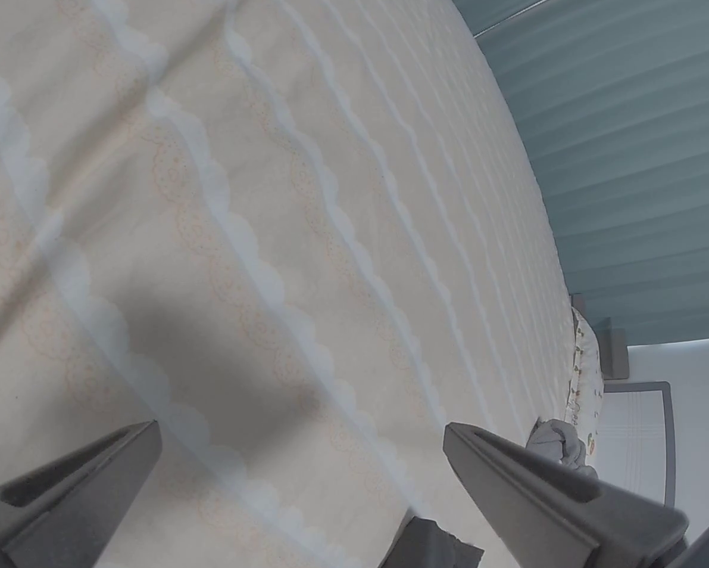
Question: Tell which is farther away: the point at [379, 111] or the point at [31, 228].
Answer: Of the point at [379, 111] and the point at [31, 228], the one sitting further away is the point at [379, 111].

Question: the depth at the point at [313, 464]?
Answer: Seen from the camera, the point at [313, 464] lies at a depth of 16 centimetres.

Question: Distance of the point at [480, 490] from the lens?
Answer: The camera's distance to the point at [480, 490] comes out to 7 centimetres.

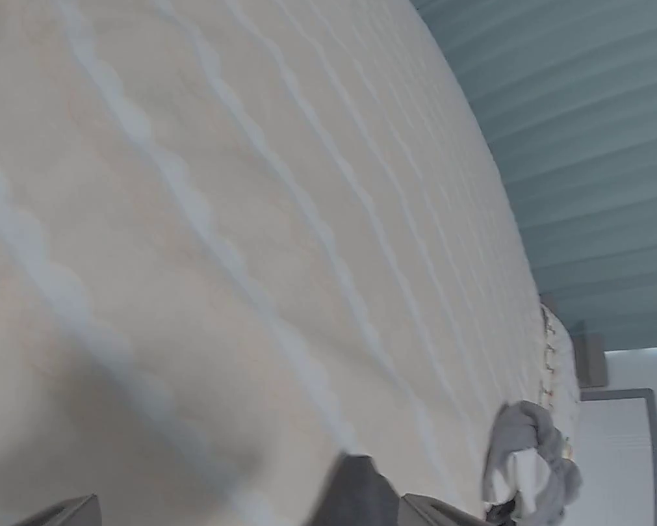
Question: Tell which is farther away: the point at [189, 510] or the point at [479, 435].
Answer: Of the point at [189, 510] and the point at [479, 435], the one sitting further away is the point at [479, 435].

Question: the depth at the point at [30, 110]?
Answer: Seen from the camera, the point at [30, 110] lies at a depth of 11 centimetres.

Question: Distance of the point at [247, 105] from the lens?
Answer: The camera's distance to the point at [247, 105] comes out to 22 centimetres.

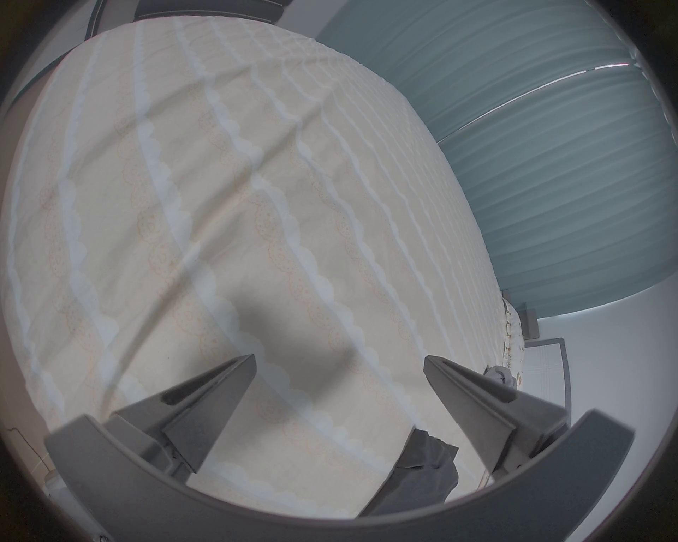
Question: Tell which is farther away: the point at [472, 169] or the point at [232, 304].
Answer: Of the point at [472, 169] and the point at [232, 304], the one sitting further away is the point at [472, 169].

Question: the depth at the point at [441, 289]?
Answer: Seen from the camera, the point at [441, 289] lies at a depth of 31 centimetres.

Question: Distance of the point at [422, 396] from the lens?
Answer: The camera's distance to the point at [422, 396] comes out to 21 centimetres.

